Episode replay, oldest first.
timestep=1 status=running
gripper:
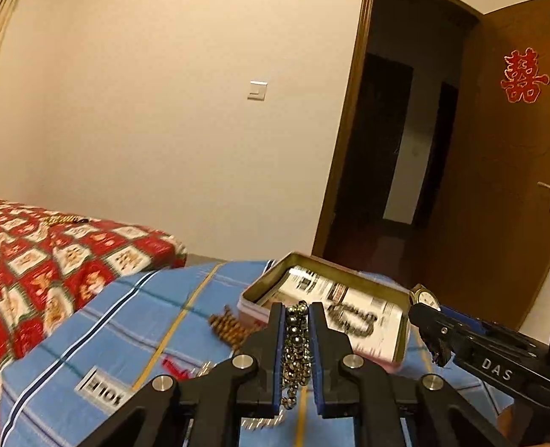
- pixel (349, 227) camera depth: 112 inches
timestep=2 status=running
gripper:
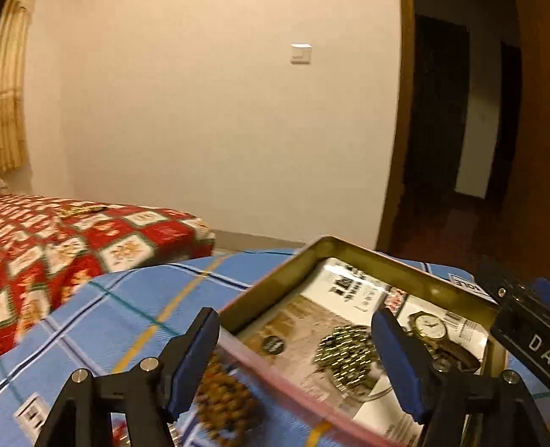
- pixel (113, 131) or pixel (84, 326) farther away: pixel (113, 131)
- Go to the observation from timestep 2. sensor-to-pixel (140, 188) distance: 59 inches
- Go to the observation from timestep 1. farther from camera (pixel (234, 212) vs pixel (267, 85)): pixel (234, 212)
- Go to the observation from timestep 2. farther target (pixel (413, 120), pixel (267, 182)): pixel (413, 120)
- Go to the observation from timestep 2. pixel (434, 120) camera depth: 84 inches
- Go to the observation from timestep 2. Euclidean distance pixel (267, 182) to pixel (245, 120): 13 inches
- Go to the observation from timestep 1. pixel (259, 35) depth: 42 inches
